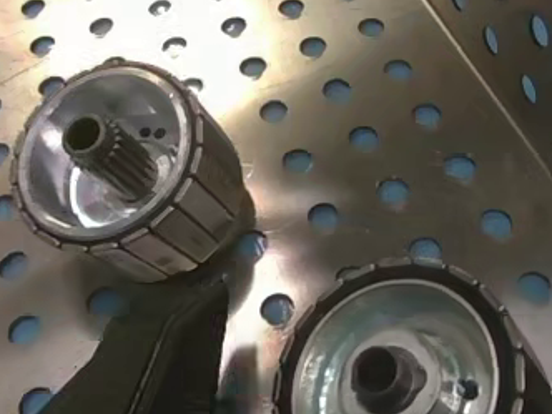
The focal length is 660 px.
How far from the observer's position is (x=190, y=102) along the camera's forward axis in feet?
0.37

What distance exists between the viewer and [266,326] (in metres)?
0.12

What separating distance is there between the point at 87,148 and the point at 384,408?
0.06m

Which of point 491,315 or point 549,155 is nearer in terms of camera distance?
point 491,315

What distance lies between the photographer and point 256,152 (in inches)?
5.34

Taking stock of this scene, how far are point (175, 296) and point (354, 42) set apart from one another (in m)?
0.07

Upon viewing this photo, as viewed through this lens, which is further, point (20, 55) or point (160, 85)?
point (20, 55)

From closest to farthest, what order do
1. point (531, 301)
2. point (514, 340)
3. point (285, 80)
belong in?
point (514, 340) < point (531, 301) < point (285, 80)

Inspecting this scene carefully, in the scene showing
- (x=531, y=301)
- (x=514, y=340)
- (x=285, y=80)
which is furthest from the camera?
(x=285, y=80)

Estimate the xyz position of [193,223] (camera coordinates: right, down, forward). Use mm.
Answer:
(-14, 3, 113)

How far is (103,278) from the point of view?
0.13 metres

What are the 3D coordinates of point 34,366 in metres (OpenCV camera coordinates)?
(-0.043, 0.029, 0.119)

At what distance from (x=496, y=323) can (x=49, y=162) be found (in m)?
0.08

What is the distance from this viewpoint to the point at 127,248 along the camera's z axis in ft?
0.36

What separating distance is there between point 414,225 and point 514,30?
0.04 metres

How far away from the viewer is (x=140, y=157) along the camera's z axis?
110mm

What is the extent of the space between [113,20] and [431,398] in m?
0.12

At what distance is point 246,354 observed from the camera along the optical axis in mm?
114

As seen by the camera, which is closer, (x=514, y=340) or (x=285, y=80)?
(x=514, y=340)

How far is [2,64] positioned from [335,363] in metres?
0.12

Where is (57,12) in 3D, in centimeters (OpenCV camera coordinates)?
(-5.4, -4.9, 17.1)

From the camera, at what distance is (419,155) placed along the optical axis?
12.6 cm

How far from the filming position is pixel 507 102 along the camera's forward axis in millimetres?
129
